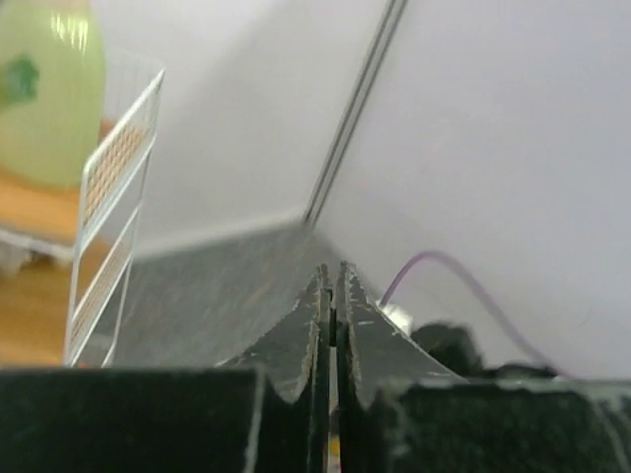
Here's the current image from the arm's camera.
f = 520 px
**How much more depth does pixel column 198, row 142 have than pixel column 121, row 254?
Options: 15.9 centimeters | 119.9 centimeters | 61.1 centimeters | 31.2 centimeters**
31.2 centimeters

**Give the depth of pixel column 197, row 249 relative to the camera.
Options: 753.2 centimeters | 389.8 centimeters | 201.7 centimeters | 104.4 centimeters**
104.4 centimeters

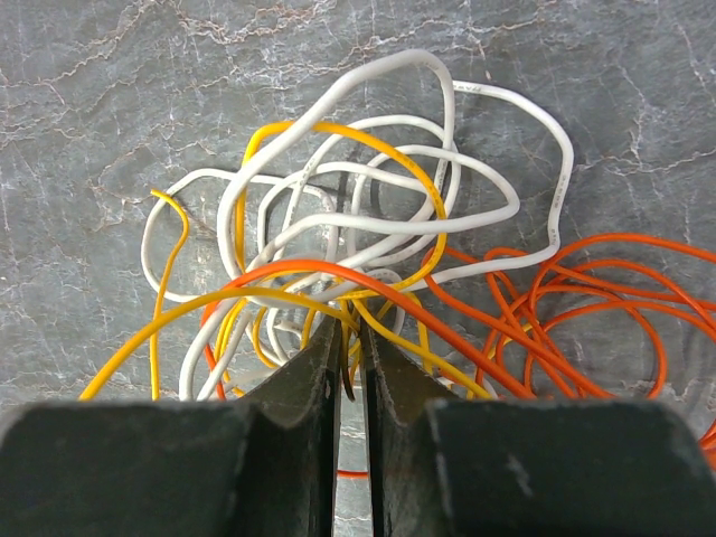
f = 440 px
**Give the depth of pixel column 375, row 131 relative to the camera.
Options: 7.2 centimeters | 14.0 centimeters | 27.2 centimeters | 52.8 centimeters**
14.0 centimeters

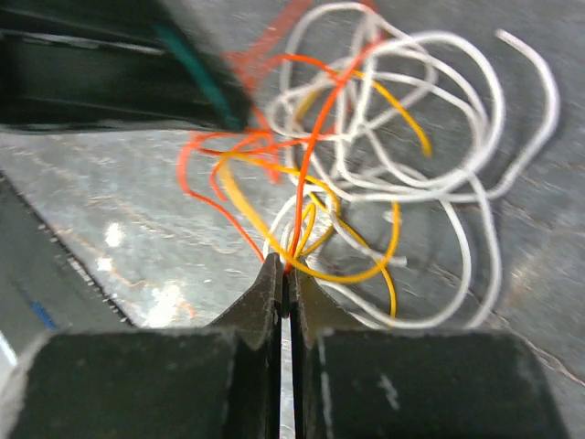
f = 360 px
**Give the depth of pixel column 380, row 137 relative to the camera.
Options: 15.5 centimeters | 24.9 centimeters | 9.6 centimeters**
15.5 centimeters

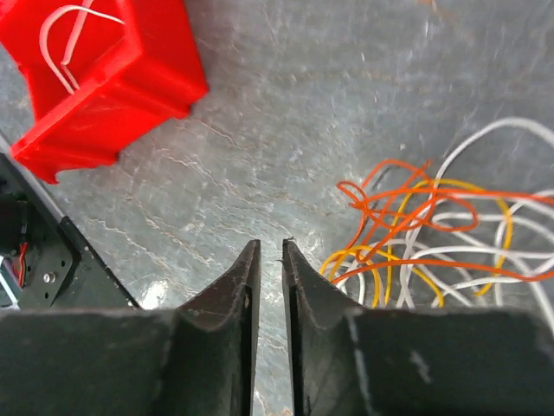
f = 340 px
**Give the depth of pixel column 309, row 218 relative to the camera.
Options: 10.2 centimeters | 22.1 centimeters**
22.1 centimeters

